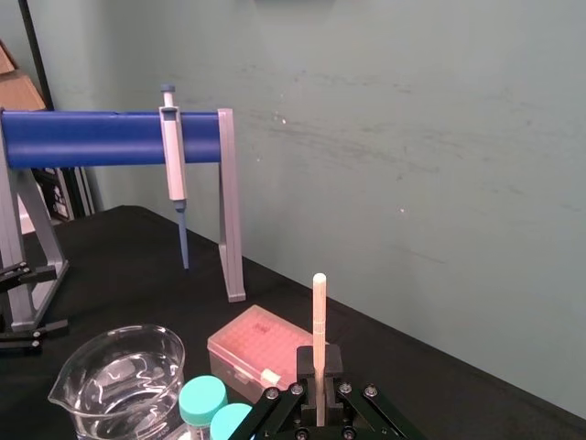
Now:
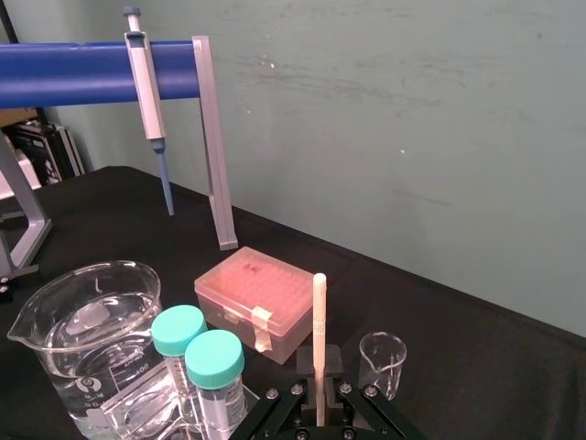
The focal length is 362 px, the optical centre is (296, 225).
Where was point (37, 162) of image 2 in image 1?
[46, 187]
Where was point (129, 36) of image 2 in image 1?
[164, 110]
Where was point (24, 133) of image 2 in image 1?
hidden
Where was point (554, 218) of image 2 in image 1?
[543, 285]
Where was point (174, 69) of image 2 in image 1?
[200, 137]
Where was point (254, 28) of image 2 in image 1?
[269, 87]
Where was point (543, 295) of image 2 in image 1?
[533, 356]
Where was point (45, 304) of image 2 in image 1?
[77, 364]
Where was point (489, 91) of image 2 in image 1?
[484, 164]
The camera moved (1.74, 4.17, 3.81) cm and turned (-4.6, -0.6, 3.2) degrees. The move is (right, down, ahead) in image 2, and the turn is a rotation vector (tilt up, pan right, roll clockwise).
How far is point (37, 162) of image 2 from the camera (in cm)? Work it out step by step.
Same point in image 1: (46, 187)
Lens distortion: small
Without the rotation = (46, 187) rotated by (4.6, 0.6, -3.2) degrees = (47, 172)
Disparity in x = 47 − 37 = 10 px
Pixels from centre = 47 − 296 = -249 px
Depth = (focal length × move right − pixels from centre × move ahead) / disparity = (362 × 1.74 − (-249) × 3.81) / 10 = (629.88 − (-948.69)) / 10 = 1578.57 / 10 = 157.9 cm
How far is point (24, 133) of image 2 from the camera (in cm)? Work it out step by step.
Same point in image 1: hidden, so can't triangulate
Estimated depth ≈ 150.8 cm
